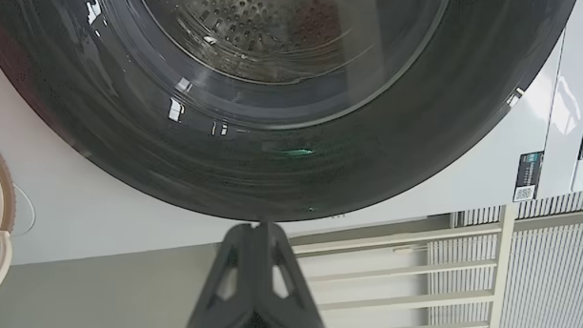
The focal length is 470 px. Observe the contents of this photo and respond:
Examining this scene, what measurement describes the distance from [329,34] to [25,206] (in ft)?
1.253

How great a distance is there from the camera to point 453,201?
524mm

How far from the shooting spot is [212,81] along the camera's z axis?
0.463 m

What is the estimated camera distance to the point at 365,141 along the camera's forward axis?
44.1 centimetres

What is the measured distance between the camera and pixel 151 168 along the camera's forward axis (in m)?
0.440

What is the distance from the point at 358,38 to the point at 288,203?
0.561 ft

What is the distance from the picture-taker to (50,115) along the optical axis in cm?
40.2

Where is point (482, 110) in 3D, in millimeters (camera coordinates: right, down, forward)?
(163, -46, 406)

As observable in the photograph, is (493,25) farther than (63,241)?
No

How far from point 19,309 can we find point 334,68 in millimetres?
582

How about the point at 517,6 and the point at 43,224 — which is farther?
the point at 43,224

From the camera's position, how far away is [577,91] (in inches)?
17.76

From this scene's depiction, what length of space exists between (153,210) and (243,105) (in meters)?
0.162

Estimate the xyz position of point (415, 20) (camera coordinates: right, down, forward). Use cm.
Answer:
(10.5, -12.1, 39.9)

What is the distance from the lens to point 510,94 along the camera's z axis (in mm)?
396

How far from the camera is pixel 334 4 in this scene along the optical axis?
42.0 centimetres

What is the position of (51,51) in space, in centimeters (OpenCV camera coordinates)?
(-20.0, -9.4, 37.7)

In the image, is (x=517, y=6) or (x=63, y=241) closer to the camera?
(x=517, y=6)

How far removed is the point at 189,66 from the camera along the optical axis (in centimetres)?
45.5

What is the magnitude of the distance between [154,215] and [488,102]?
36.0 cm

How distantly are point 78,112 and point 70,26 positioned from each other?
7.5 cm
